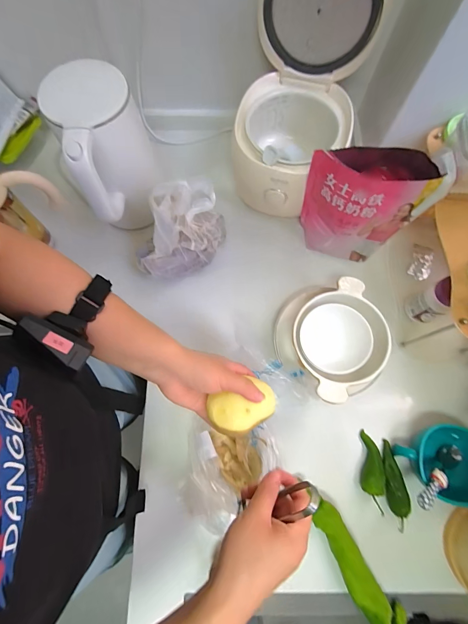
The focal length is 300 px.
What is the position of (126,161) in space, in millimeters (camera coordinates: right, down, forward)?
(-201, -283, 570)

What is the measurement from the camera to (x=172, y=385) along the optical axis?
1.194ft

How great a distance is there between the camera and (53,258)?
0.32m

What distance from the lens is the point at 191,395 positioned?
387mm

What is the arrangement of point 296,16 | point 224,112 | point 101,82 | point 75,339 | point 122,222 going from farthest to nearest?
point 224,112, point 122,222, point 296,16, point 101,82, point 75,339

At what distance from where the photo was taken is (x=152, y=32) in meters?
0.60

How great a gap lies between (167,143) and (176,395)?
64.8 centimetres

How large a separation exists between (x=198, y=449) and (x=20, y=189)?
25.39 inches

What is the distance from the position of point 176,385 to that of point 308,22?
0.61 m

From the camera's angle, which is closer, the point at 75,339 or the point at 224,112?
the point at 75,339

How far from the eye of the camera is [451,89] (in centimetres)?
52.4

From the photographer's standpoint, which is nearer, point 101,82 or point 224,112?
point 101,82

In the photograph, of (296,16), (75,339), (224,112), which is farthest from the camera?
(224,112)

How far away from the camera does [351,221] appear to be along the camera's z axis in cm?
51.8

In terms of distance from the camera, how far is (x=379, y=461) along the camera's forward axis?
0.51 m

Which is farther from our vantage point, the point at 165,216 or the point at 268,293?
the point at 268,293

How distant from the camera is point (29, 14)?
57.4cm

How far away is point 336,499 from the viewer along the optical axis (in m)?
0.51

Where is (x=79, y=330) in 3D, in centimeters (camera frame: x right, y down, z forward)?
(-15.7, 1.9, 31.0)

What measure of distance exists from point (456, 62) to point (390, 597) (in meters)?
0.84

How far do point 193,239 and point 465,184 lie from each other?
46.6 cm

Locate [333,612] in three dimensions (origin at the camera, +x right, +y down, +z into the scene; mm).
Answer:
(154, 468, 474)

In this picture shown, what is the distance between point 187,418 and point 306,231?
1.442 feet
